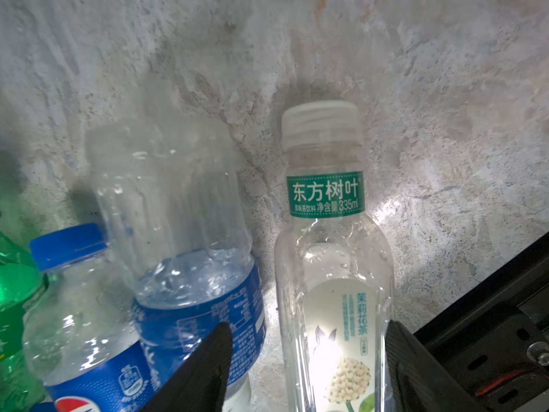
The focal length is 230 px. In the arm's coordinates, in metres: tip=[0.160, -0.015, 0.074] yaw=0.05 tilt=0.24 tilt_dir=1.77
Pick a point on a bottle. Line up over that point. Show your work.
Bottle: pixel (80, 338)
Spot straight below the gripper: (306, 320)
Error right in the picture: about -0.131 m
Error up in the picture: about -0.032 m
Picture right, in the arm's axes = (cos(yaw), sin(yaw)) = (cos(0.05), sin(0.05)) = (0.999, 0.050)
Picture up, in the arm's axes = (-sin(yaw), cos(yaw)) = (-0.050, 0.999)
Move = error right * picture right + error up * picture up = -0.131 * (0.999, 0.050) + (-0.032) * (-0.050, 0.999) = (-0.129, -0.039) m
Target = tip + move = (0.160, -0.015) + (-0.129, -0.039) = (0.031, -0.054) m
Distance to move = sqrt((-0.129)^2 + (-0.039)^2) = 0.135 m
Lined up already (within 0.02 m)? 0.135 >= 0.02, so no
